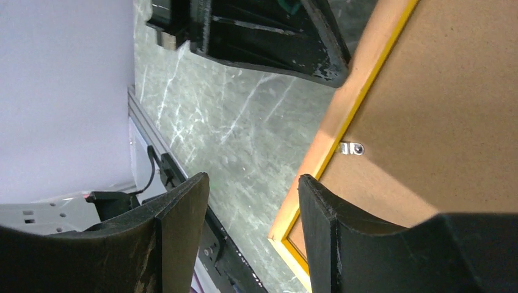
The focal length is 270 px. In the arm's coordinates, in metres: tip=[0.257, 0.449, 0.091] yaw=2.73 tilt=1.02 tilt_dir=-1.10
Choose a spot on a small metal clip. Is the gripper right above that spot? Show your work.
Small metal clip: pixel (347, 148)
Where the gripper would land: (318, 157)
Error right in the picture: about 0.016 m
Error up in the picture: about 0.009 m
Picture right, in the arm's axes = (cos(yaw), sin(yaw)) = (cos(2.73), sin(2.73)) = (-0.916, 0.400)
Picture up, in the arm's axes = (-sin(yaw), cos(yaw)) = (-0.400, -0.916)
Move = error right * picture right + error up * picture up = 0.016 * (-0.916, 0.400) + 0.009 * (-0.400, -0.916) = (-0.018, -0.002) m
Goal = tip + move = (0.257, 0.449) + (-0.018, -0.002) = (0.239, 0.447) m
Distance to move = sqrt((-0.018)^2 + (-0.002)^2) = 0.018 m
Lined up (within 0.02 m)? 0.018 < 0.02, so yes
